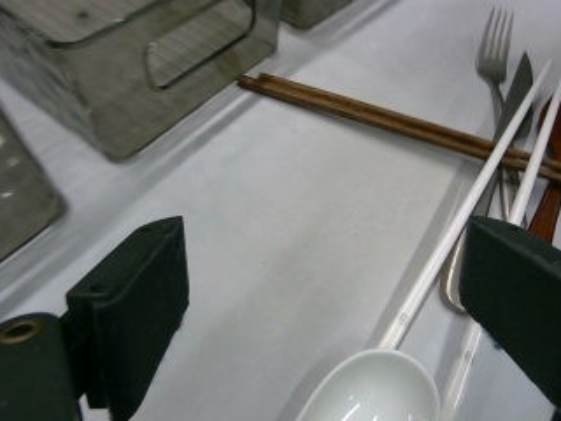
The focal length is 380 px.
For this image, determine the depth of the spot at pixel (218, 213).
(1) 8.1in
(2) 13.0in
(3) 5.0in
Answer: (1)
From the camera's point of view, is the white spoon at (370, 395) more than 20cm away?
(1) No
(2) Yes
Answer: (1)
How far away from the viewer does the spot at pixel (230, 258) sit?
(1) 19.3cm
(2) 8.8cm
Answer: (1)
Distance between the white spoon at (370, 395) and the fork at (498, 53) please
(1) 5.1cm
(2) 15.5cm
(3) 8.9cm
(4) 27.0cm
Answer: (4)
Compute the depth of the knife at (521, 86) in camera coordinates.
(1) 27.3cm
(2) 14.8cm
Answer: (1)
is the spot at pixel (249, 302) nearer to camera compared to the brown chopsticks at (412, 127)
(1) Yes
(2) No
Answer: (1)
